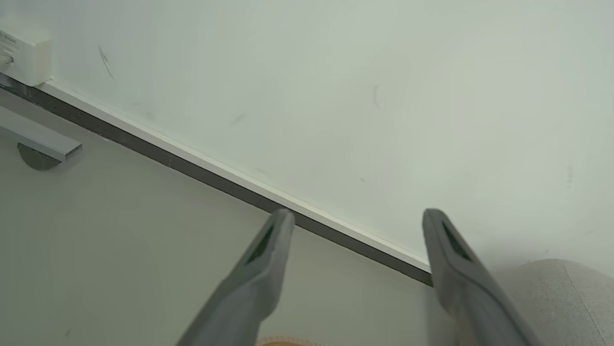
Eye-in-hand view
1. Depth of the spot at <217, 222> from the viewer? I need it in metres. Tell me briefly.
Roughly 0.712 m from the viewpoint.
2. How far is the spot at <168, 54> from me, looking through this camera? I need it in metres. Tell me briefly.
0.632 m.
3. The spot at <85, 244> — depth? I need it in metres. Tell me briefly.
Around 0.570 m.
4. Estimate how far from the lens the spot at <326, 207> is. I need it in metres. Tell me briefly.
Estimated at 0.750 m.
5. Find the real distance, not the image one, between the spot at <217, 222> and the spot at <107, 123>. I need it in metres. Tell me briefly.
My estimate is 0.311 m.
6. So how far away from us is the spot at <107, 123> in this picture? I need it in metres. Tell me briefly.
Maybe 0.732 m.
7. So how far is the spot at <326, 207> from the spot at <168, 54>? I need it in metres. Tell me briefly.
That's roughly 0.437 m.
